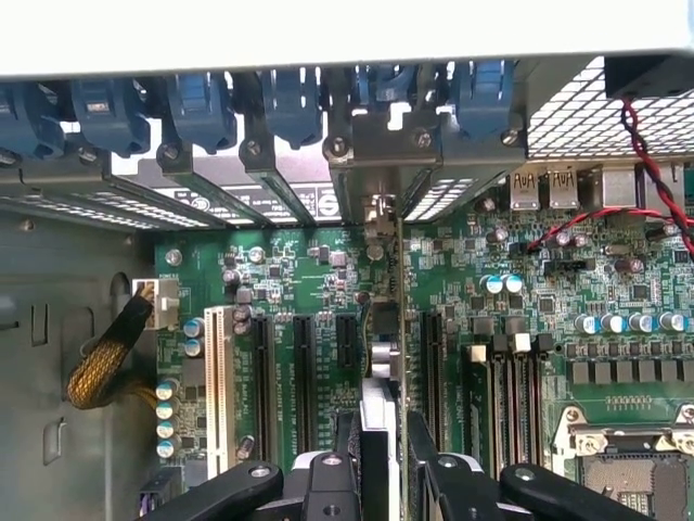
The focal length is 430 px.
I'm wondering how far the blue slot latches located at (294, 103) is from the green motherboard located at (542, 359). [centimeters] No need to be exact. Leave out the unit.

18

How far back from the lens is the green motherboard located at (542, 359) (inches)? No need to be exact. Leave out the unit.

8

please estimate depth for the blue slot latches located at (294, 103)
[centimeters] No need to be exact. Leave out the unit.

9

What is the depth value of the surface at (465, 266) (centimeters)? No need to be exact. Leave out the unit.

21

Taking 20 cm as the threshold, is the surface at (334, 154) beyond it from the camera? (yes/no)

No

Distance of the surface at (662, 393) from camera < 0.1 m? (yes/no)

No

